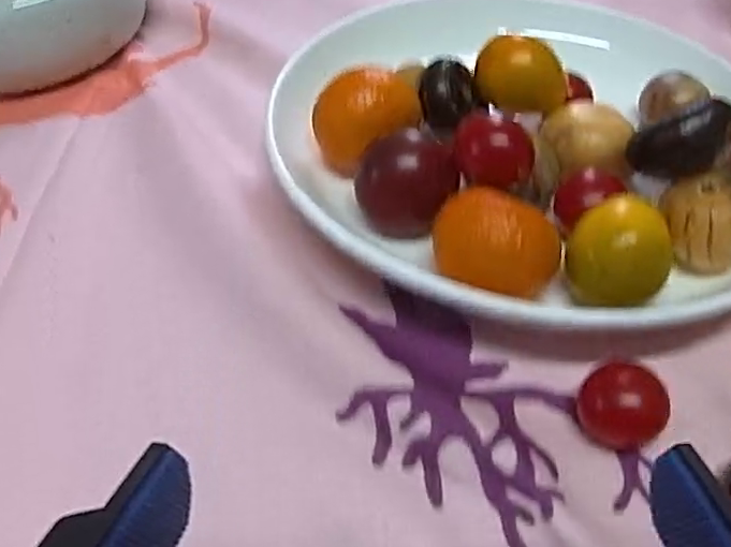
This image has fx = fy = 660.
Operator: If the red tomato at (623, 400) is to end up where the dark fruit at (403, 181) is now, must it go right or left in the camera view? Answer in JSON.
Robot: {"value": "left"}
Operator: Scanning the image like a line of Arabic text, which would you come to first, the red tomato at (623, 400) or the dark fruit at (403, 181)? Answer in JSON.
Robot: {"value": "the red tomato"}
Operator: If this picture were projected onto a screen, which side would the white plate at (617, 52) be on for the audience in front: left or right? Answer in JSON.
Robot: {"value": "right"}
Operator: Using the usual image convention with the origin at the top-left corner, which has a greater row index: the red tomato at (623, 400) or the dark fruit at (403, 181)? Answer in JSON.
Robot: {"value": "the red tomato"}
